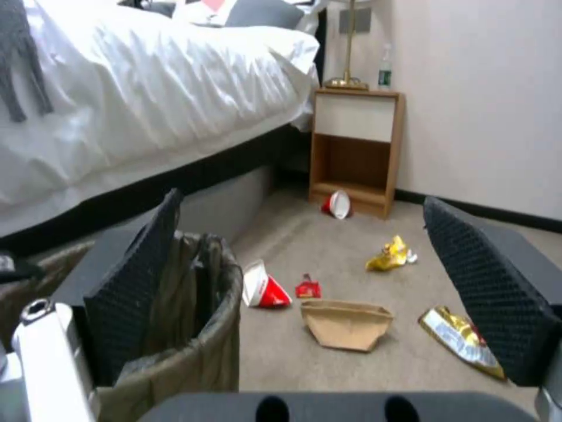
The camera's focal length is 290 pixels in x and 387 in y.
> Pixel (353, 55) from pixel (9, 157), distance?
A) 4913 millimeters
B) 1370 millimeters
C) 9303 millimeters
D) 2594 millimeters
B)
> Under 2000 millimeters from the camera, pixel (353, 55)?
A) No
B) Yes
B)
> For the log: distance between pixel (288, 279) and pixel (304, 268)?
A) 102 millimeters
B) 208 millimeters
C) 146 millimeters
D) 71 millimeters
D)
